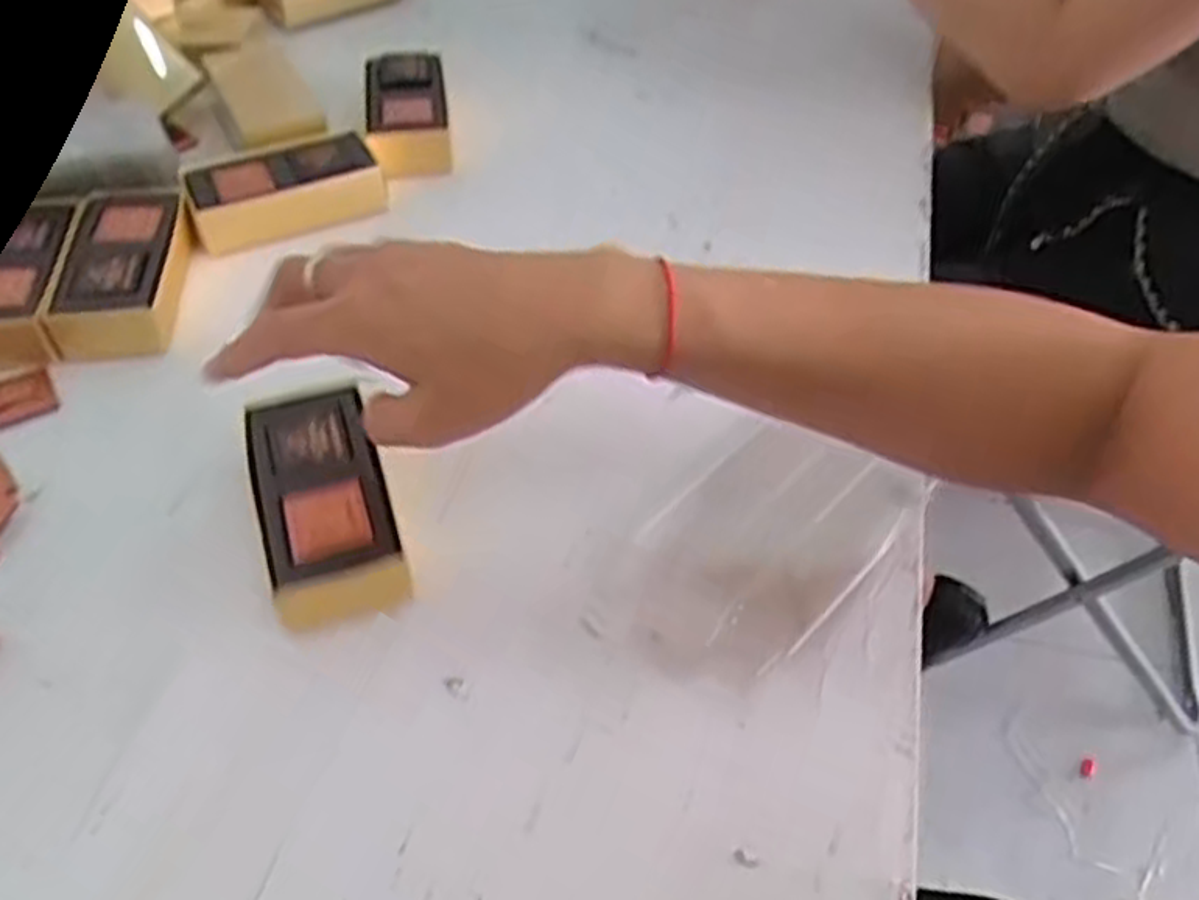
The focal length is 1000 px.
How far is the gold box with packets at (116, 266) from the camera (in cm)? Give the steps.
Opposite edges: (116, 192), (116, 359)
True size ≈ 9.5 cm
Apparent size = 359 − 192 = 167 px
Depth = focal length × true size ÷ apparent size = 1000 × 9.5 ÷ 167 = 56.9 cm
